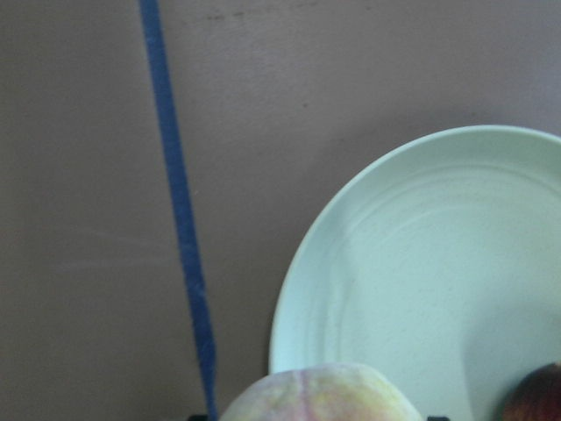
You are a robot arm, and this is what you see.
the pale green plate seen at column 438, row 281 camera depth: 223 millimeters.
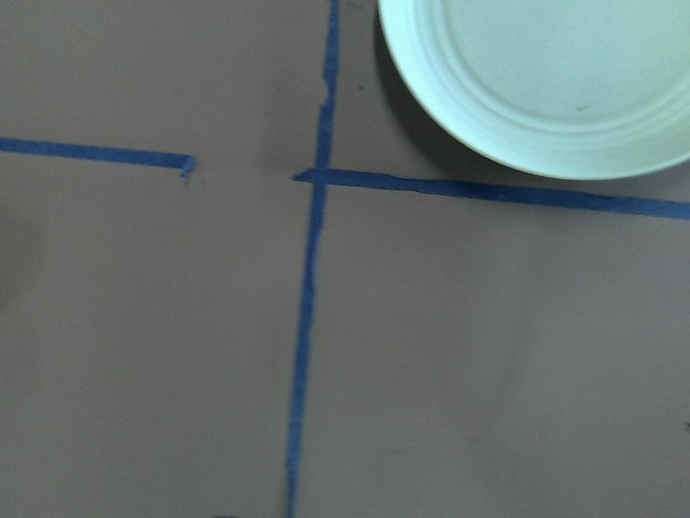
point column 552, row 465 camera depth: 309 millimeters.
